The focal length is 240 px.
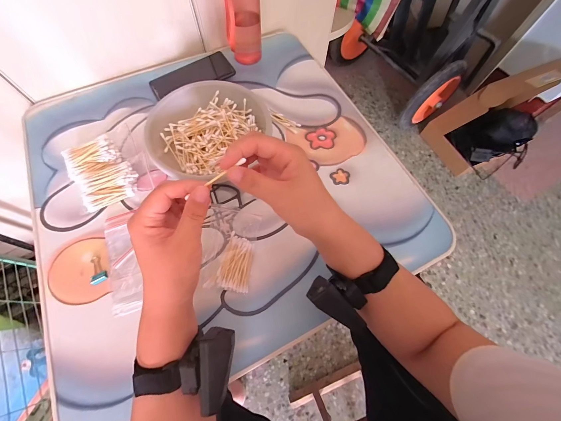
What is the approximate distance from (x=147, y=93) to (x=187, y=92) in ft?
0.45

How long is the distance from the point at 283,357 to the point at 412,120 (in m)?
1.03

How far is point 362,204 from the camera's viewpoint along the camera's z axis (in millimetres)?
401

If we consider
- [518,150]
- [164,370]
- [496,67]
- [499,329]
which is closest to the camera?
[164,370]

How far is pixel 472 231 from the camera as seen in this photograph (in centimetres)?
86.2

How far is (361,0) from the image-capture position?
0.69m

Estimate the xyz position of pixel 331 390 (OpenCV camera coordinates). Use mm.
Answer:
(153, 539, 717)

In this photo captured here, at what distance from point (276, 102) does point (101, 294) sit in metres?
0.43

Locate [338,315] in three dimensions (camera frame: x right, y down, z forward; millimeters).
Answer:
(64, 115, 263)

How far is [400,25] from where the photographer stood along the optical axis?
3.519 feet

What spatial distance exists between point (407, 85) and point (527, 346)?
989 mm

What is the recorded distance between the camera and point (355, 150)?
0.45m

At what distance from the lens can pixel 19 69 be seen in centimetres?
42.5

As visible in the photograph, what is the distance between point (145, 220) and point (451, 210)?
1028 mm

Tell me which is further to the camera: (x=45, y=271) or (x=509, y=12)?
(x=509, y=12)

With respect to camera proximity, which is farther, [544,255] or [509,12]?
[509,12]

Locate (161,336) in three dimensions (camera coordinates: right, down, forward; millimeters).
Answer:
(-111, 117, 224)

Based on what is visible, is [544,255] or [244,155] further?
[544,255]

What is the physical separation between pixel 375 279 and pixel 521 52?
4.025 ft

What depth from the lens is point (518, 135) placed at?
2.682 feet

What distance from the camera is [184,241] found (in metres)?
0.22

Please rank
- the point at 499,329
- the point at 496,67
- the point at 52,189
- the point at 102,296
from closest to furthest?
the point at 102,296 < the point at 52,189 < the point at 499,329 < the point at 496,67

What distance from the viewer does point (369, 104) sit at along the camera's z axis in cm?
114.6
